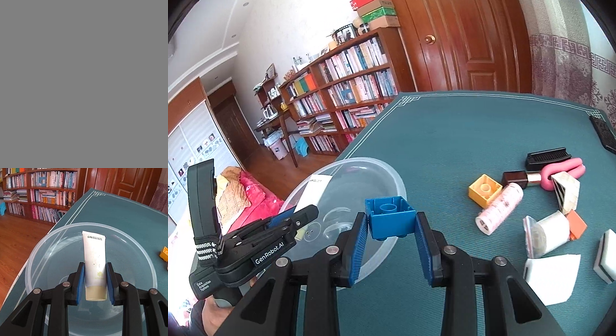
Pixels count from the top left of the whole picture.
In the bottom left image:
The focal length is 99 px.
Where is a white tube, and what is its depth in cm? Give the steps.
Location: (94, 257)
Endpoints: (85, 266), (105, 265)
Size in the image = √((105 - 85)² + (266 - 265)²) = 20 px
Actual size ≈ 2.4 cm
Distance from the camera = focal length × actual size / size in the image = 99 × 2.4 / 20 = 11.9 cm
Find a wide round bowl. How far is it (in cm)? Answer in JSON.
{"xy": [148, 259], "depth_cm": 17.7}
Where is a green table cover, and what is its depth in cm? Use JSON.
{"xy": [129, 214], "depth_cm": 38.2}
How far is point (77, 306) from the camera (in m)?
0.126
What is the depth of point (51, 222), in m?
1.392
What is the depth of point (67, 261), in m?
0.180
